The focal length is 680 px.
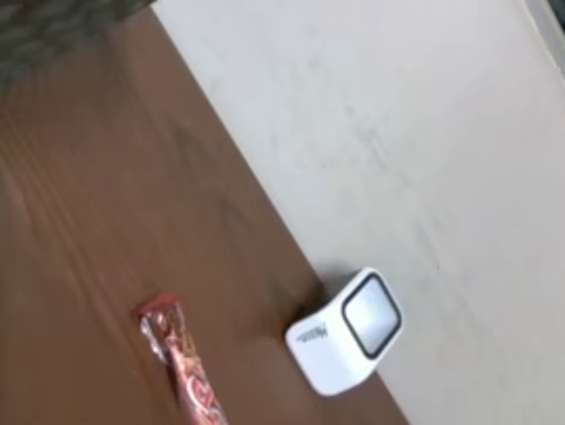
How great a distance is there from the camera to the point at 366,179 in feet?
2.589

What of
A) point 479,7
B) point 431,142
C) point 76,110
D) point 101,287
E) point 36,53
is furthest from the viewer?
point 431,142

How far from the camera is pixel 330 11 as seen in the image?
2.395 feet

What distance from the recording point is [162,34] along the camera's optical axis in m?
0.765

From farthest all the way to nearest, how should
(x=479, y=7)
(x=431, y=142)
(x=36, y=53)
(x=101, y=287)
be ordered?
(x=431, y=142) → (x=479, y=7) → (x=101, y=287) → (x=36, y=53)

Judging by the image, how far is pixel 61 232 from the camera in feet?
1.699

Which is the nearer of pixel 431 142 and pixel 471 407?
pixel 431 142

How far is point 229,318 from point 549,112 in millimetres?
396

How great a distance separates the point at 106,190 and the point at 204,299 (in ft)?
0.452

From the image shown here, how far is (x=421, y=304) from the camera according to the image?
83.0 cm

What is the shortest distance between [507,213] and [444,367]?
0.217 meters

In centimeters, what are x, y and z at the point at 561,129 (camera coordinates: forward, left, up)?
(71.7, -29.8, 8.9)

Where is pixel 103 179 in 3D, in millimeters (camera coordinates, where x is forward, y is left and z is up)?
(582, 151, 28)

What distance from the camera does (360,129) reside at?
77.0 centimetres

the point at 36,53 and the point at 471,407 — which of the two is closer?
the point at 36,53

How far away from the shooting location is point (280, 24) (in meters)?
0.749

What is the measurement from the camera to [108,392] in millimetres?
495

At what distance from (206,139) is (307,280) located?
206mm

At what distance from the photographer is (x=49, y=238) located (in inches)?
19.88

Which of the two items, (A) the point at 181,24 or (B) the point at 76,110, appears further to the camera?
(A) the point at 181,24

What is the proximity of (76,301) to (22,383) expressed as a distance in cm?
7.9

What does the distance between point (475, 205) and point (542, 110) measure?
12.8 cm

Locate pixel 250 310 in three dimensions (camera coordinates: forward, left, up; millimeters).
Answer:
(691, 31, -97)
